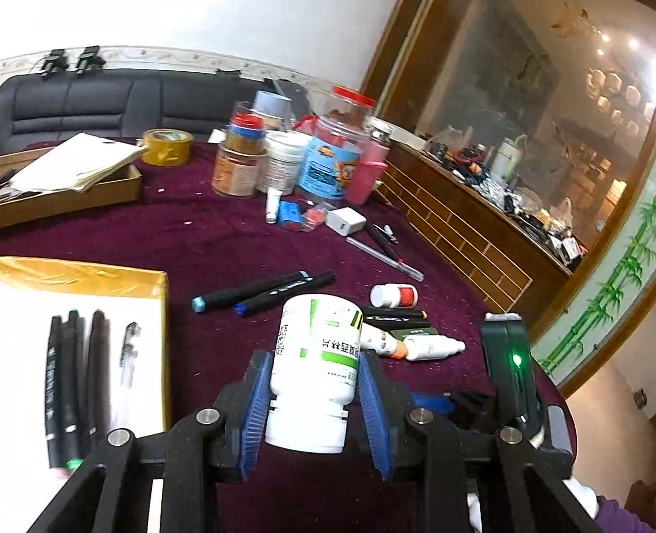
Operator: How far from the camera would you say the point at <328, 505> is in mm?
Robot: 174
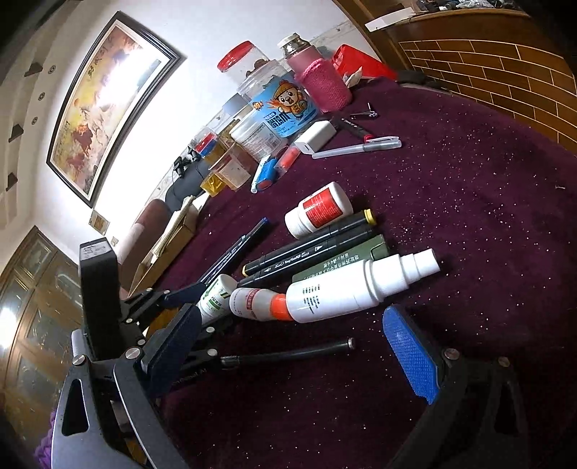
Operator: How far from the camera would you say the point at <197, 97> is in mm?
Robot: 1309
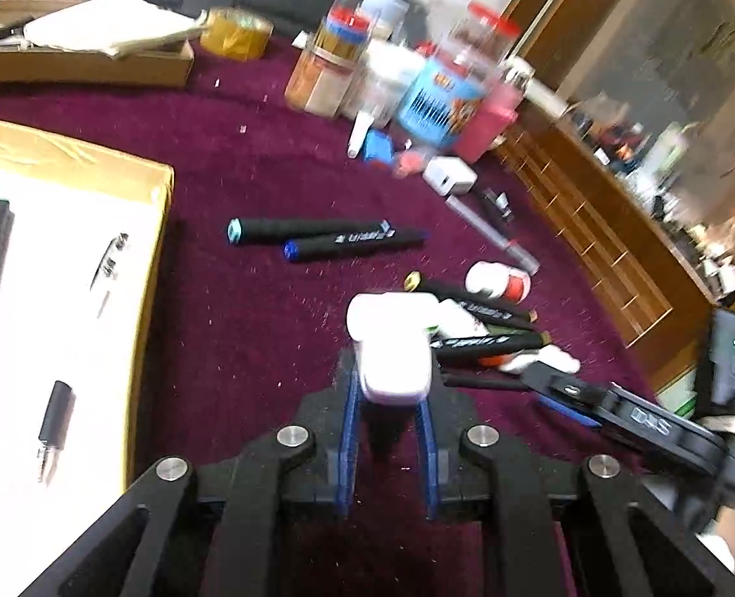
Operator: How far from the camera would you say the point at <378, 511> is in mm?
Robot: 195
